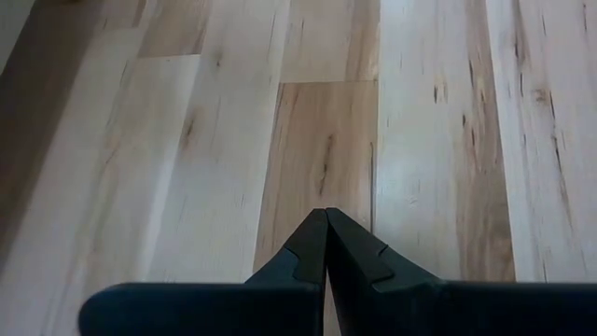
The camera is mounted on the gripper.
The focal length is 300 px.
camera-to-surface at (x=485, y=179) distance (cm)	11
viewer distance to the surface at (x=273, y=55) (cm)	14
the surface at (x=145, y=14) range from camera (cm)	17
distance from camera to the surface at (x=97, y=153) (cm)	14
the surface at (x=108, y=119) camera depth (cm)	15
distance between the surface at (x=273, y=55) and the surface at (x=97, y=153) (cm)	10
